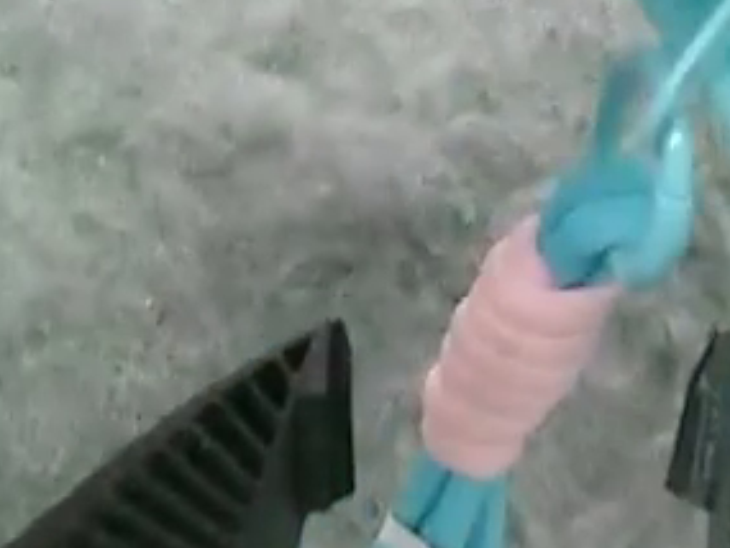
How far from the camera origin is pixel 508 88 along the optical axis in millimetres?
221

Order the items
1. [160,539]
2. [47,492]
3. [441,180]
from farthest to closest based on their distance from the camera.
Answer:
[441,180] → [47,492] → [160,539]

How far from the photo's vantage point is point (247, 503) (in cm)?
10.7

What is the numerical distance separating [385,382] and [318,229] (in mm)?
30

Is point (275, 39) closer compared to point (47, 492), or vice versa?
point (47, 492)

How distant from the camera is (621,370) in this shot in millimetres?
206

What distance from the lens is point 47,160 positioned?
0.205 metres

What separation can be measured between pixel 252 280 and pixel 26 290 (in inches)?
1.45

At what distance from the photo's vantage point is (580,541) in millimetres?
196

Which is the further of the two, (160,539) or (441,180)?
(441,180)

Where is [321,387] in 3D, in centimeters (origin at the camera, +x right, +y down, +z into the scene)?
(-0.5, 1.2, 12.4)

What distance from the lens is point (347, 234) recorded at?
0.208 metres

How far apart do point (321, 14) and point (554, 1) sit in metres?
0.048

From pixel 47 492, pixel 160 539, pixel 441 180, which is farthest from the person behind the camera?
pixel 441 180

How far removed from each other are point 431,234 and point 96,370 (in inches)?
2.44

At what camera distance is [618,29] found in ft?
0.751

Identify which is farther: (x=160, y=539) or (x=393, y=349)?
(x=393, y=349)

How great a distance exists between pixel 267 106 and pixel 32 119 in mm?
41

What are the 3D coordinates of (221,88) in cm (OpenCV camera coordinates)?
(-2.6, -3.4, 21.3)

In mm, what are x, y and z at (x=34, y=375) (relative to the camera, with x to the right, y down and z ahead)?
(-53, 16, 194)

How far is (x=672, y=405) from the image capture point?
0.206 metres

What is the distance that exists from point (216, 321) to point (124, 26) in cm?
5.9

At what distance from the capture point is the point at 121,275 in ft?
0.656
